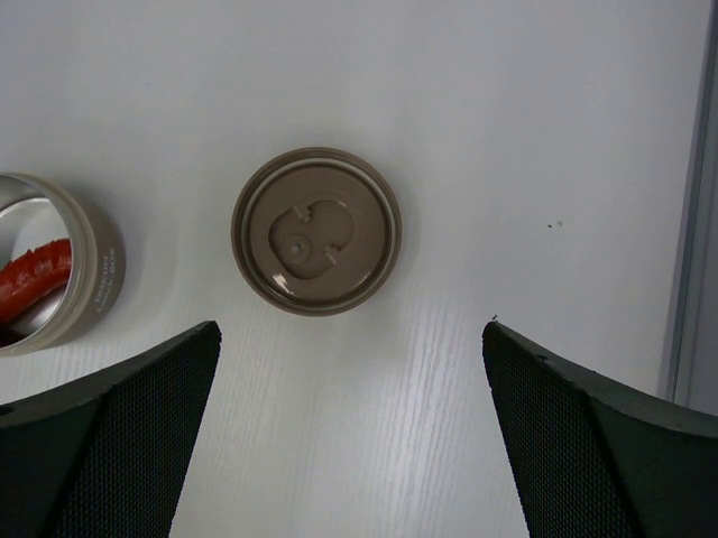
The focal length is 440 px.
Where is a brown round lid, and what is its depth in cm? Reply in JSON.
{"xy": [318, 221], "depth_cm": 31.4}
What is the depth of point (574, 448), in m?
0.090
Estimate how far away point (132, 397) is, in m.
0.093
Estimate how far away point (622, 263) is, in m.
0.317
